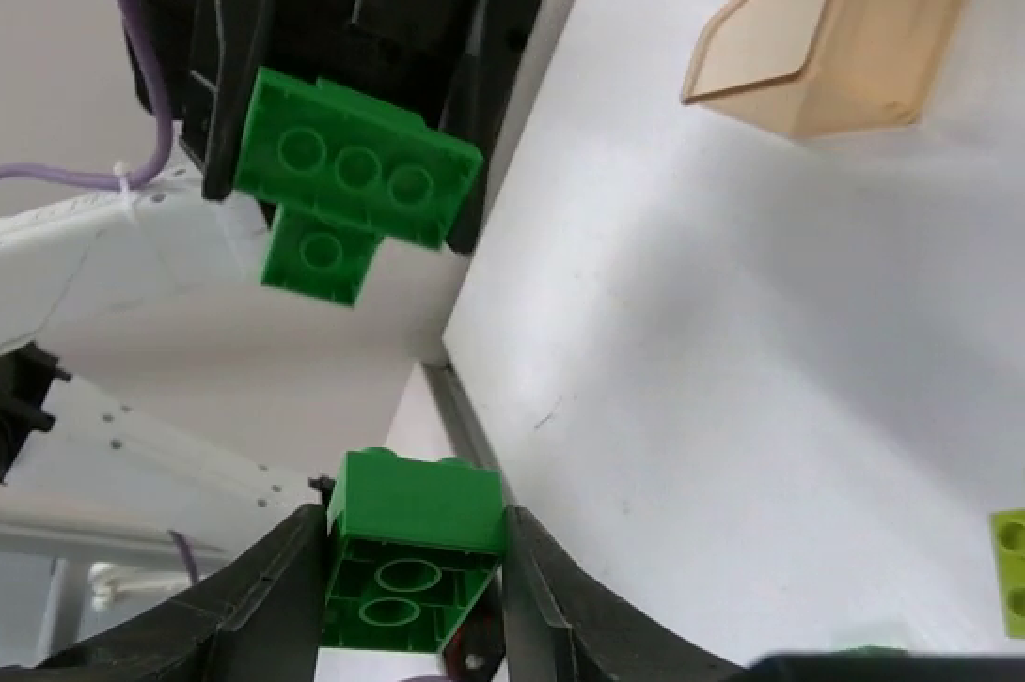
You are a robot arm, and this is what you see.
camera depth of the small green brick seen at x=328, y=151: 19 cm
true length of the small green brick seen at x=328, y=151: 6 cm
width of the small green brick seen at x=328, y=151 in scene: 3 cm
